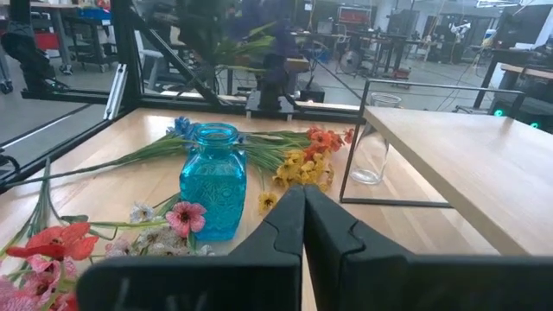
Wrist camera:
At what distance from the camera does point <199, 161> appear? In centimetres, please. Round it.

~28 centimetres

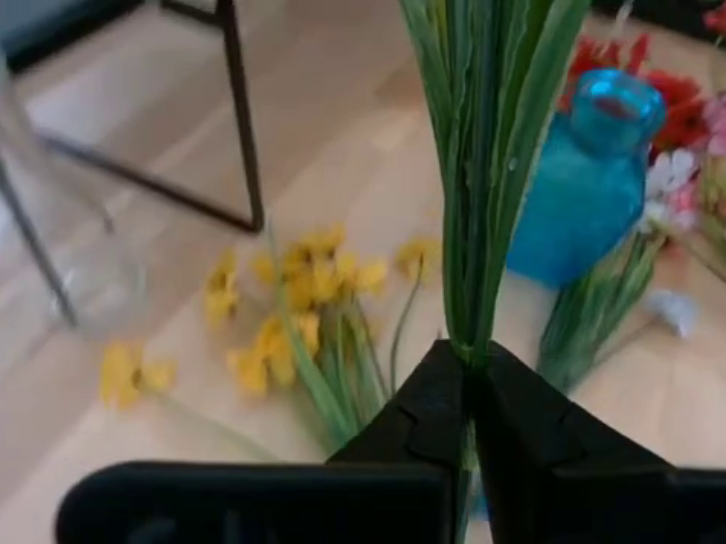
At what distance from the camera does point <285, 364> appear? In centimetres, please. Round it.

~25 centimetres

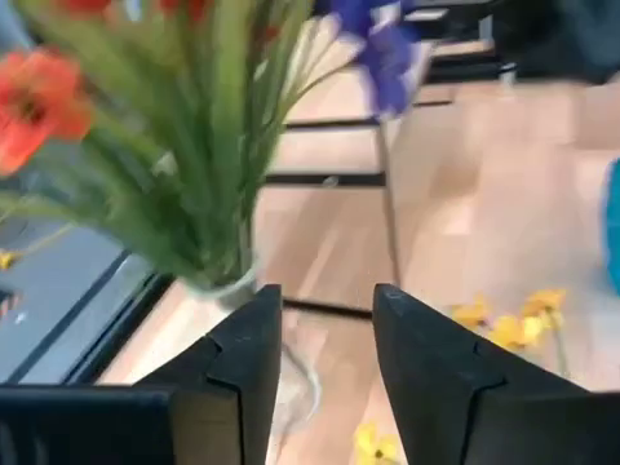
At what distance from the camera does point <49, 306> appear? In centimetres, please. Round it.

~177 centimetres

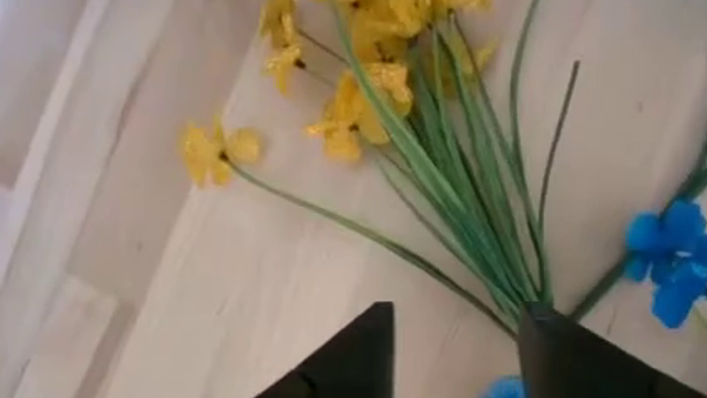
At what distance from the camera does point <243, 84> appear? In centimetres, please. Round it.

~27 centimetres

